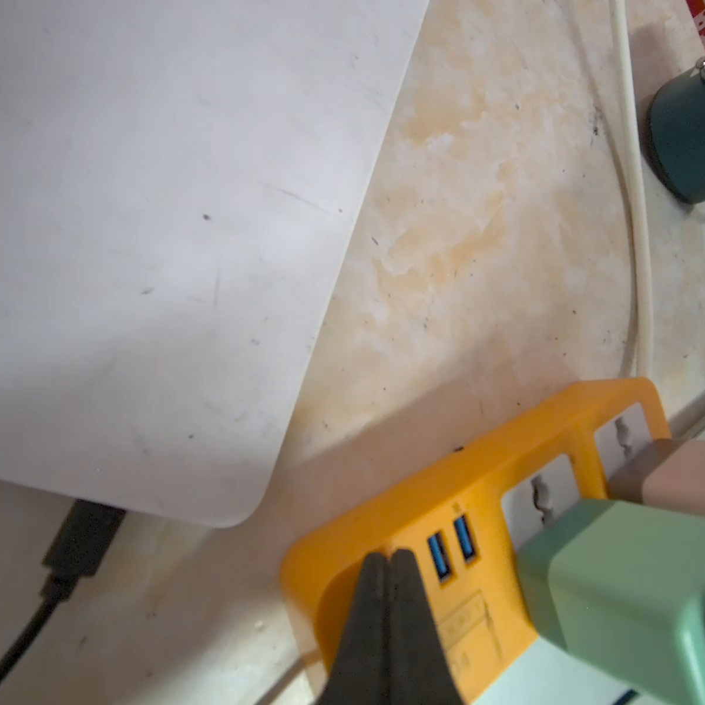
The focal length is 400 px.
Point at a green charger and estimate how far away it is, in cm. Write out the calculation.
Position in the image: (633, 574)
Edges: (608, 673), (672, 511)
Apparent size = √((672 − 608)² + (673 − 511)²) = 174 px
Real size ≈ 4.3 cm
Depth = focal length × real size ÷ apparent size = 400 × 4.3 ÷ 174 = 9.9 cm
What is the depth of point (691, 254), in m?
0.265
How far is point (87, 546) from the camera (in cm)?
8.8
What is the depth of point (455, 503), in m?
0.113
